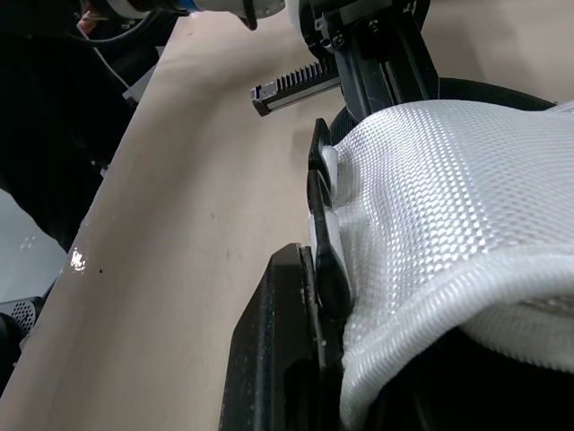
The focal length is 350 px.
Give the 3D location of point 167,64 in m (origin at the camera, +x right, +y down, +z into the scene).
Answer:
(-0.100, -0.126, 0.286)

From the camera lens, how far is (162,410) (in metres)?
0.12

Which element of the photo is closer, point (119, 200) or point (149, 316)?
point (149, 316)

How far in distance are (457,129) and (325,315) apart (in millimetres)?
49

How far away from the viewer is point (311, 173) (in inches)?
3.50

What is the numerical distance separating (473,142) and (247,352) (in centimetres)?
6.1

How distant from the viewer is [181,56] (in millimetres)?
285

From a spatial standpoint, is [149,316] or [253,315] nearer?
[253,315]

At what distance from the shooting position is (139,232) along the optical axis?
17.7 cm

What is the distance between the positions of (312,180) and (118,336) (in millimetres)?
110

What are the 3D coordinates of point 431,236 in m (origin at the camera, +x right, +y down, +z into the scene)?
(0.025, 0.003, 0.062)

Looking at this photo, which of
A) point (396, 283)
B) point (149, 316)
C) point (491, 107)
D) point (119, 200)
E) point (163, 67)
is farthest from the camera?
point (163, 67)

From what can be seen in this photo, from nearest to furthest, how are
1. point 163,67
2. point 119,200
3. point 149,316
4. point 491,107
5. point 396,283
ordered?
point 396,283
point 491,107
point 149,316
point 119,200
point 163,67

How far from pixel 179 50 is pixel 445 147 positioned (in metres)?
0.28

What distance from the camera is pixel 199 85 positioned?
0.807 feet

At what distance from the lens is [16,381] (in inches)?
5.80

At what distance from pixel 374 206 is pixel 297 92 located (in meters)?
0.10

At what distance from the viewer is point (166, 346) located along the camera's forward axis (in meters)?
0.13

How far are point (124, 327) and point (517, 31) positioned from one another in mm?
229

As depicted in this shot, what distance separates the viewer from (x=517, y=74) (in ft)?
0.51

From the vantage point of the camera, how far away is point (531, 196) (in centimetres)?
6.1

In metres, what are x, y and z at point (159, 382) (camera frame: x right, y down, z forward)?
(-0.046, 0.058, 0.124)
